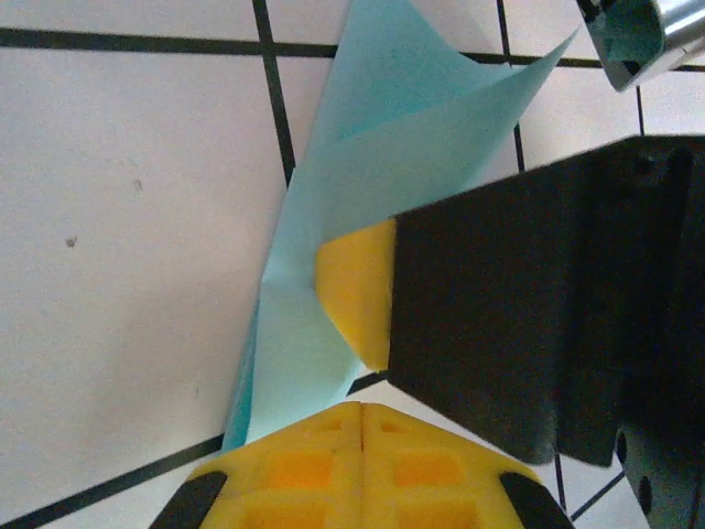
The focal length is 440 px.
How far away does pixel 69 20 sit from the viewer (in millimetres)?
95

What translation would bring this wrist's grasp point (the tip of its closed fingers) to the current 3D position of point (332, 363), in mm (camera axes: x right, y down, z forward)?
(-7, -6, 36)

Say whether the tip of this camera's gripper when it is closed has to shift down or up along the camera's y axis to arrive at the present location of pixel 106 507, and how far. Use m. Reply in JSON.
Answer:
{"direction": "down", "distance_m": 0.021}

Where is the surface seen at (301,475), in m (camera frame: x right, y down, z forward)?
(-0.008, 0.035, 0.073)

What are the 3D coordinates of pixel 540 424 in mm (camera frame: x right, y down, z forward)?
(33, 27, 75)

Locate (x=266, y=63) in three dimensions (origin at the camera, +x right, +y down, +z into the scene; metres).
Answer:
(-0.023, -0.055, 0.118)

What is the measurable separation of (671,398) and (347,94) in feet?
0.36

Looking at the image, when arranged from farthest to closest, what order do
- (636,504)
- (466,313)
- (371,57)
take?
(636,504) → (371,57) → (466,313)

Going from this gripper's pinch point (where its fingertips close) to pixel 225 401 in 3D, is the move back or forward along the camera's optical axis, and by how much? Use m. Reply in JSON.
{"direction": "forward", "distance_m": 0.020}

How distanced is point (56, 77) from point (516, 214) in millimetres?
100

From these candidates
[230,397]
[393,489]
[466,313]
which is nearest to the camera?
[393,489]

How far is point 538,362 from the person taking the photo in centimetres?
7.4

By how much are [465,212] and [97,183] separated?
0.08m

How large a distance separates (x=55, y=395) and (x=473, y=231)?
0.10 metres

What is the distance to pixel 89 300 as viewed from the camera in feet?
0.32

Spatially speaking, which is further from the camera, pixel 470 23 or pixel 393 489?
pixel 470 23

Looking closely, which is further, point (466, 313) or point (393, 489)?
point (466, 313)

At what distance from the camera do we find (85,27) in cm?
9.6

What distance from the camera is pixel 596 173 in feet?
0.24

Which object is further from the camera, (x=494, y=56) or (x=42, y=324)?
(x=494, y=56)

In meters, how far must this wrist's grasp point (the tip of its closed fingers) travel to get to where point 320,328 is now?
0.04

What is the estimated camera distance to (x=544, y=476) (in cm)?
18.5

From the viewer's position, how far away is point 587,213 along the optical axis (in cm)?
7.3

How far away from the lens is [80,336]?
0.317 feet

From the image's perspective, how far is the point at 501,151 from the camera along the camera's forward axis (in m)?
0.17

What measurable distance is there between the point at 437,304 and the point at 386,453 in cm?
2.9

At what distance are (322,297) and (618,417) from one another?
71 mm
